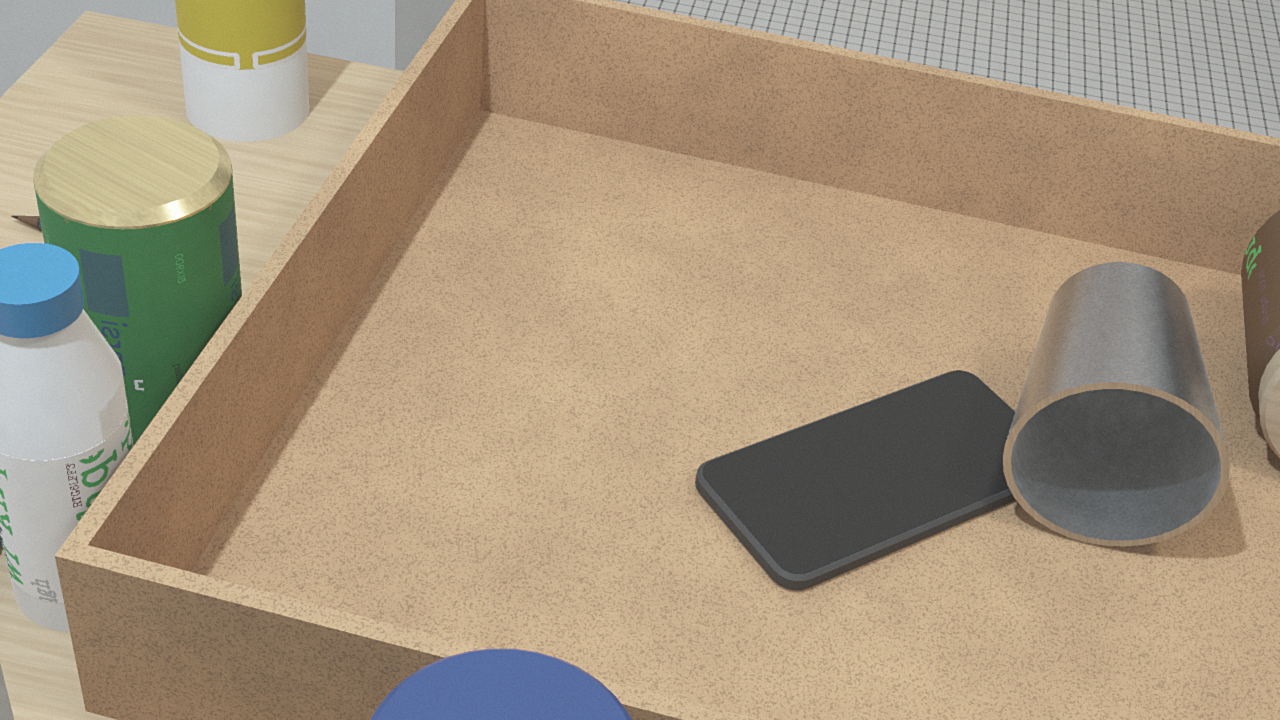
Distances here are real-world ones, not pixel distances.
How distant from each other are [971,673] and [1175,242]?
0.295 m

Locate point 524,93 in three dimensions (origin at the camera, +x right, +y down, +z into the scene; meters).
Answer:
(-0.058, -0.133, 0.816)

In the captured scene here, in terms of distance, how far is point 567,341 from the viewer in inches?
27.46

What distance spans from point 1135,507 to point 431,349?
0.291 m

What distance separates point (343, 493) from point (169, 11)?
1.205m

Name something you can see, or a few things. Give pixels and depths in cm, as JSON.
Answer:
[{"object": "can", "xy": [145, 243], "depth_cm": 54.7}, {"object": "cup", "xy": [1117, 436], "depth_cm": 66.5}]

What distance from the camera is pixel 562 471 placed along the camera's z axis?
2.091 ft

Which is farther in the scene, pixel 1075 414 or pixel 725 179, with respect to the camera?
pixel 725 179

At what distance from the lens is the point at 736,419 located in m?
0.670

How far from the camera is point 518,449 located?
25.37 inches

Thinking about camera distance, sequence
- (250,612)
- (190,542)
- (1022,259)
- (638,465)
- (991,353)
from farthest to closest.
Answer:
(1022,259), (991,353), (638,465), (190,542), (250,612)

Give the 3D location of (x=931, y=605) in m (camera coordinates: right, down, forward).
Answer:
(0.107, 0.090, 0.603)

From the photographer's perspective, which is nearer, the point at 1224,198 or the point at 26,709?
the point at 26,709

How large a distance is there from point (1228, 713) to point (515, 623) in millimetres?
254

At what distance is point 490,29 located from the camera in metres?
0.798

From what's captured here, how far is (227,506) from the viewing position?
602 mm

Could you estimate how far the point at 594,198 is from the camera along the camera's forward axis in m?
0.780

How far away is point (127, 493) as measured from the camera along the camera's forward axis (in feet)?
1.679
